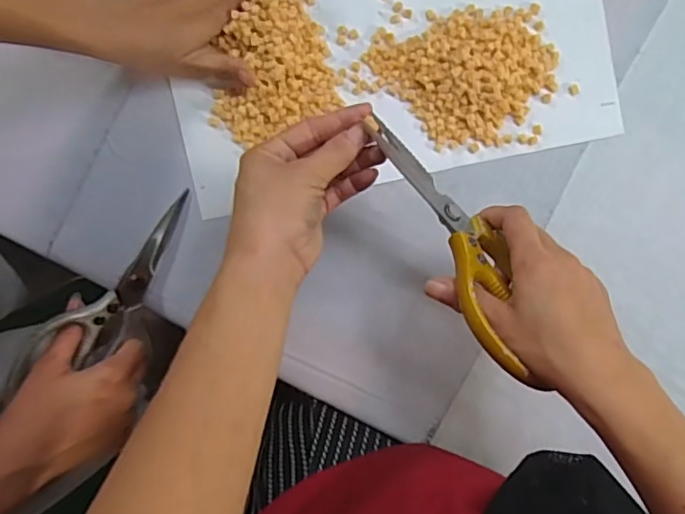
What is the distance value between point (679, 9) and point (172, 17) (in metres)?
0.398

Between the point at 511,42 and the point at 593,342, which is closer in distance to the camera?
the point at 593,342

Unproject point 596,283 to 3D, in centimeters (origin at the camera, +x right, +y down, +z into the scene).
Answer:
(15.4, 1.6, 32.6)

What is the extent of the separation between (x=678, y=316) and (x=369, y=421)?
27.6 cm

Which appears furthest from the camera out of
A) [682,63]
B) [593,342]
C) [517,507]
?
[682,63]

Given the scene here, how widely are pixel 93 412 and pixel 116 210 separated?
0.162m

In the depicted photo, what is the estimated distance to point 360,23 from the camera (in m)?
0.462

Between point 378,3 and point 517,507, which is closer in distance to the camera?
point 517,507

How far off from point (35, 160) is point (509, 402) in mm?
438

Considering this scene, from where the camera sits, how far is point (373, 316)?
1.562ft

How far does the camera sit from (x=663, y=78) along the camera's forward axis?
1.423 ft

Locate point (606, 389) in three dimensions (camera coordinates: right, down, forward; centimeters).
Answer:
(14.0, 7.0, 28.6)

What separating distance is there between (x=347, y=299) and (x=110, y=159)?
224 mm

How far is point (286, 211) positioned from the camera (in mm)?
329

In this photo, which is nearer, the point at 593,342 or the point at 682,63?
the point at 593,342

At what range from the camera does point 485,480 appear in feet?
1.291

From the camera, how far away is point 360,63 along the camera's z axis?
46.4cm

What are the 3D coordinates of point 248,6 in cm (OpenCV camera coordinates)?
(-6.8, -19.1, 44.7)

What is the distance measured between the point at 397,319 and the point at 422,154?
0.454ft

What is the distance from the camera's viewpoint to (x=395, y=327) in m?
0.474

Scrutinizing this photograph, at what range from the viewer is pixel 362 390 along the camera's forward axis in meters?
0.474

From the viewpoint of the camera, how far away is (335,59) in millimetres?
465

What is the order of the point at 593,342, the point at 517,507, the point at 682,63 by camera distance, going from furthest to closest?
1. the point at 682,63
2. the point at 517,507
3. the point at 593,342
